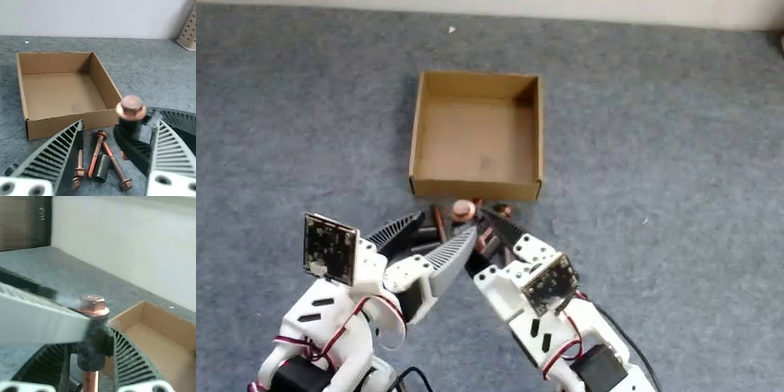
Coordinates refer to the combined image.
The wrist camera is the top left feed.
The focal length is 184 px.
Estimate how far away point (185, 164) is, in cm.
8.3
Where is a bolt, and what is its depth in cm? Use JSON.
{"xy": [131, 108], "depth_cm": 12.1}
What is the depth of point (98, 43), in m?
0.502
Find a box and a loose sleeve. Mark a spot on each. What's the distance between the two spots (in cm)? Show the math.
Box: pixel (65, 120), depth ≈ 25.5 cm
Loose sleeve: pixel (102, 168), depth ≈ 24.5 cm
Offset across the image ≈ 7.9 cm
Depth offset = 25.5 - 24.5 = 1.0 cm
Total distance = √(offset across the image² + depth offset²) = √(7.9² + 1.0²) = 8.0 cm
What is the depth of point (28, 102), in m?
0.310
